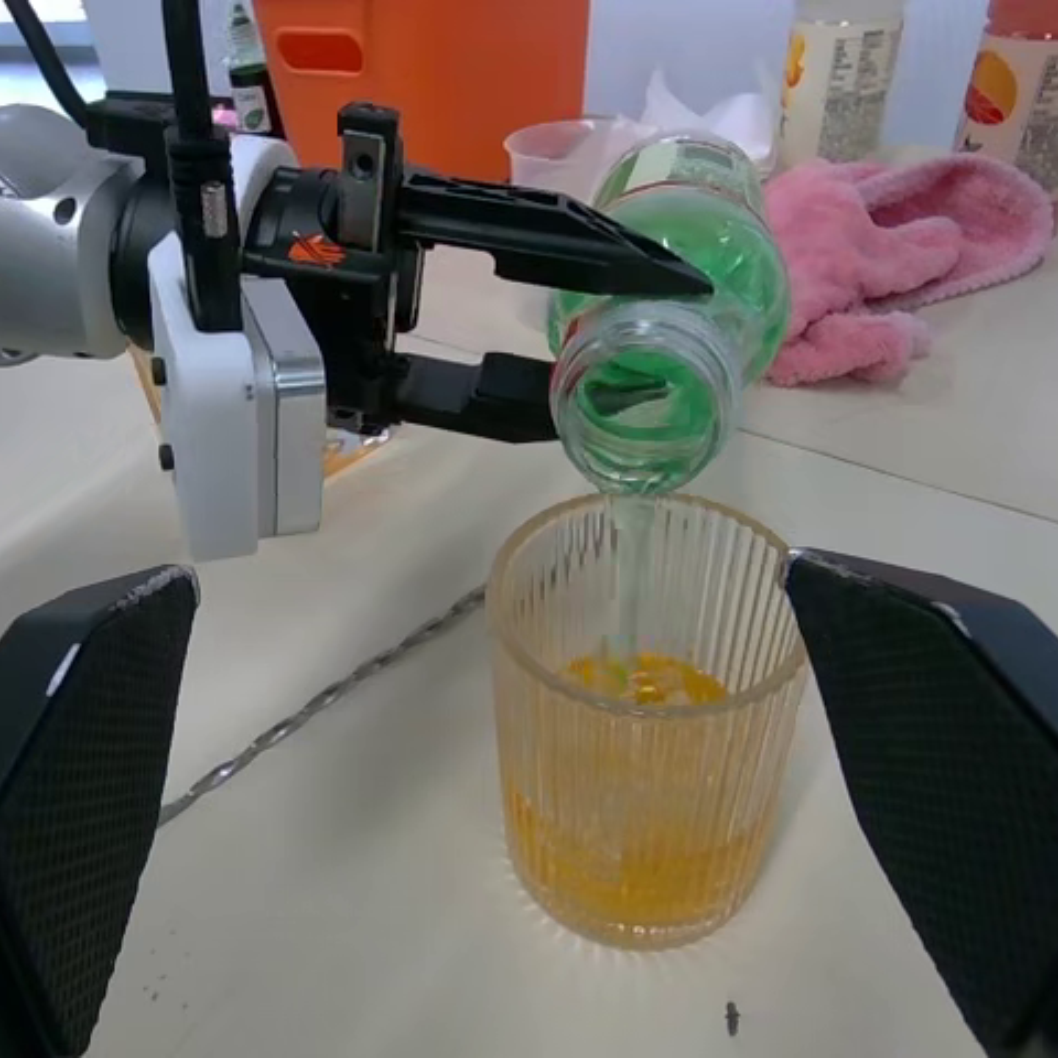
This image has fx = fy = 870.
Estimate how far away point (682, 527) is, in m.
0.20
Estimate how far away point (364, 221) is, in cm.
19.1
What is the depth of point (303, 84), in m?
0.57
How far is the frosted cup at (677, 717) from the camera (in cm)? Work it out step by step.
True size ~ 6.3 cm
Endpoints: (498, 730), (795, 709)
Apparent size = sqrt((795 - 498)**2 + (730 - 709)**2) = 298 px
Depth = focal length * true size / apparent size = 870 * 6.3 / 298 = 18.4 cm
